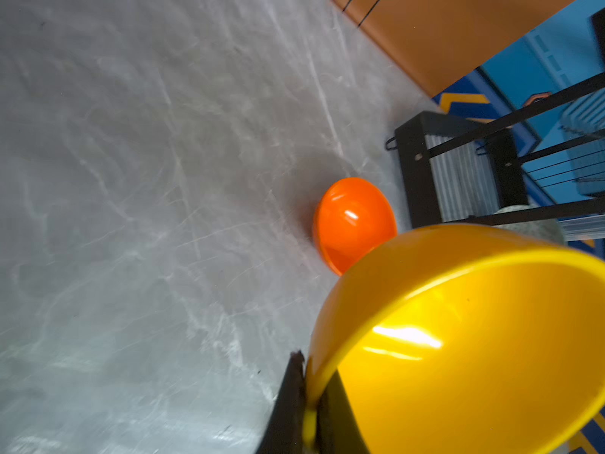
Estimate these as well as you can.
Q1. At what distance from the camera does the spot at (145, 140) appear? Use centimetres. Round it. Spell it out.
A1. Twenty-five centimetres

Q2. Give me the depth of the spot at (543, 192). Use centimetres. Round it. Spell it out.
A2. Sixty-four centimetres

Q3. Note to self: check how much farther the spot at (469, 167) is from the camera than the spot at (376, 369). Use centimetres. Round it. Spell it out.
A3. Thirty-eight centimetres

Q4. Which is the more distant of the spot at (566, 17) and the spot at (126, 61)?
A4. The spot at (566, 17)

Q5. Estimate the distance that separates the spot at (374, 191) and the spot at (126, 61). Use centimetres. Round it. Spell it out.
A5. Twenty-nine centimetres

